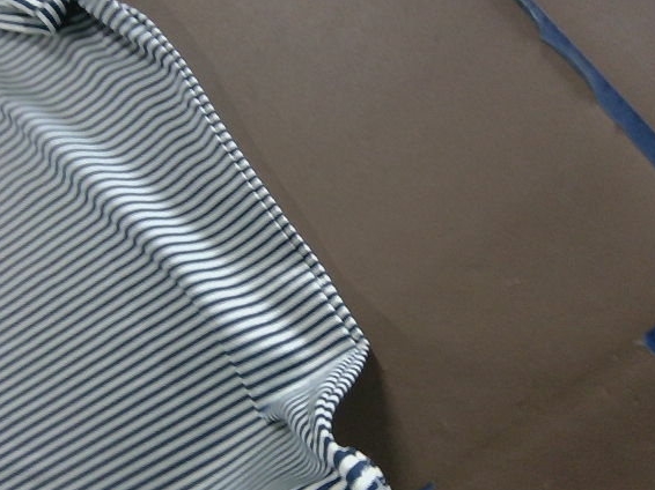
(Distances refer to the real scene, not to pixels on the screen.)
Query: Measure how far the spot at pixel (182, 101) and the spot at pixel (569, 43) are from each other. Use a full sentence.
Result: The actual distance between the spot at pixel (182, 101) and the spot at pixel (569, 43) is close to 20.5 cm.
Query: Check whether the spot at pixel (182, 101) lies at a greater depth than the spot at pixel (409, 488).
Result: yes
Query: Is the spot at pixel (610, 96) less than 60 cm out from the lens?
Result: yes
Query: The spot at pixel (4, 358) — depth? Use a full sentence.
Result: From the lens, the spot at pixel (4, 358) is about 29.6 cm away.
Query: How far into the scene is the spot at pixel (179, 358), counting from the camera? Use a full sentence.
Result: The distance from the camera to the spot at pixel (179, 358) is 27.4 cm.
